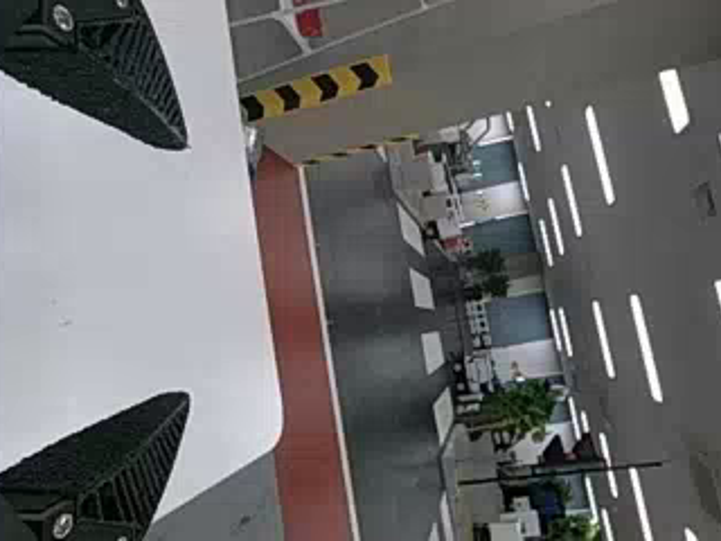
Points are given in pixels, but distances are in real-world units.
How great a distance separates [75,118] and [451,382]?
28.816 feet

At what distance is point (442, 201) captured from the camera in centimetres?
880.0

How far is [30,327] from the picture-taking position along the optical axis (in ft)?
0.892

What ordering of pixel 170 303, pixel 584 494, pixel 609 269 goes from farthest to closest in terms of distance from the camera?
pixel 584 494
pixel 609 269
pixel 170 303

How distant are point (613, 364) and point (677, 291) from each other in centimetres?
356.4

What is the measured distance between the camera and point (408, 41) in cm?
213.5

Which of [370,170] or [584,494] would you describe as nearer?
[370,170]

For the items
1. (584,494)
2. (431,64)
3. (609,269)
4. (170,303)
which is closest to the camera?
(170,303)

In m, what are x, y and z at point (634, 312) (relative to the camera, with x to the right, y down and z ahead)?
(3.312, 0.505, 5.752)

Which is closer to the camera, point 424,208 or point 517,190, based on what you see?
point 424,208

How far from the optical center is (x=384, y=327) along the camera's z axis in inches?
184.80

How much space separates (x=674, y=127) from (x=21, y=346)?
442.1cm

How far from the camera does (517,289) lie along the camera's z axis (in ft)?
34.395

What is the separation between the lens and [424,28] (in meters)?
2.113

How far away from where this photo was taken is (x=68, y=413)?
0.933 feet

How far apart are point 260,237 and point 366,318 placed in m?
1.813

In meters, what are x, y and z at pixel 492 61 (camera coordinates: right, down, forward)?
(0.604, -0.954, 2.201)

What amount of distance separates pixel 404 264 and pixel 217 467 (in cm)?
618.3

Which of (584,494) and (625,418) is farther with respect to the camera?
(584,494)

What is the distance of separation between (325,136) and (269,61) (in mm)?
536

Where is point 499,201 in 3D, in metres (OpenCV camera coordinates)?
(3.097, -1.533, 10.782)

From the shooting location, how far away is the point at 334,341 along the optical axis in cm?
331.3

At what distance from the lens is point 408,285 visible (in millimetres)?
6468
